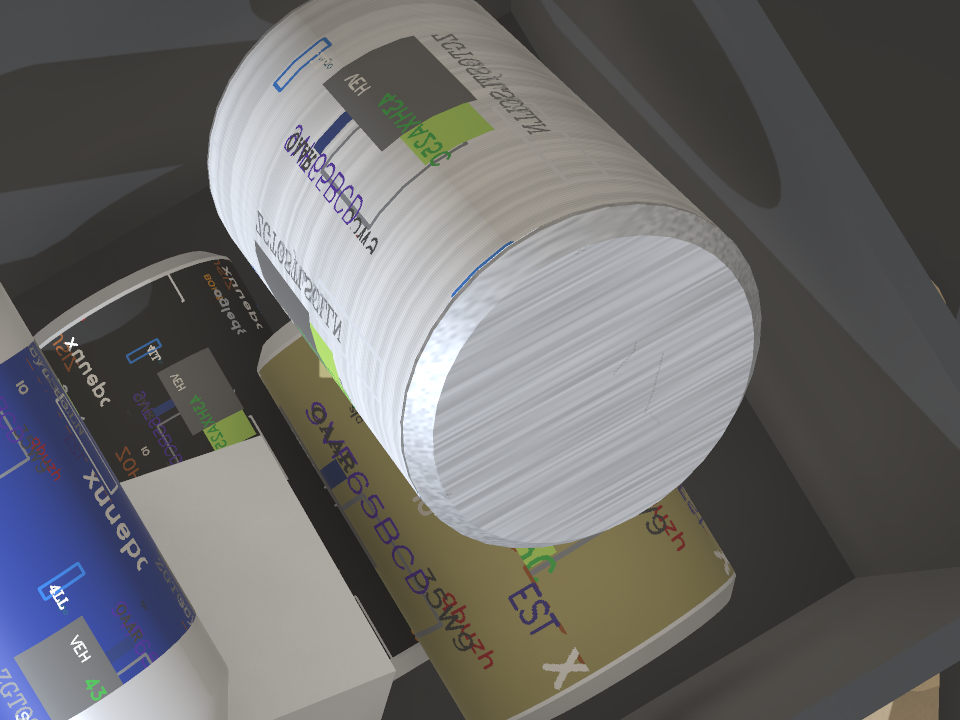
The can at pixel x=482, y=266: less than 63 cm from camera? Return a boolean. true
Would you say the surface at x=563, y=75 or the surface at x=451, y=127 is farther from the camera? It would be the surface at x=563, y=75.
I want the depth gap: how far behind the surface at x=30, y=688 is the surface at x=98, y=156? About 12.9 cm.
Kindly provide the distance between the surface at x=702, y=617 and the can at pixel x=482, y=266. 15.9 cm or so.
i need the depth for the surface at x=702, y=617 The depth is 51.1 cm.
Can you tell how far the surface at x=35, y=225 is from the camera? Maybe 56.5 cm.
Estimate how far from the lens the surface at x=103, y=187 is. 56.7 cm.
dist the surface at x=563, y=75 to the surface at x=98, y=156? Around 13.8 cm, point to point.
